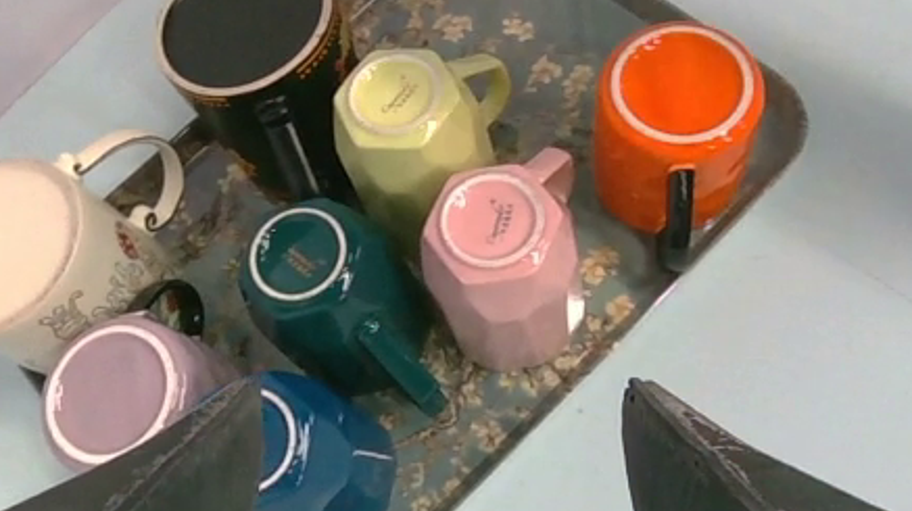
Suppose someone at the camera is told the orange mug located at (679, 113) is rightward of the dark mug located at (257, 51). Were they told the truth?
Yes.
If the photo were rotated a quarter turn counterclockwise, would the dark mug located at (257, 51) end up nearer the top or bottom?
Bottom.
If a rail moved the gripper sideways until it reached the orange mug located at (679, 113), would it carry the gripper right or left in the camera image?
Right.
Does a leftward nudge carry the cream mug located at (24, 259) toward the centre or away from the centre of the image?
Away from the centre.
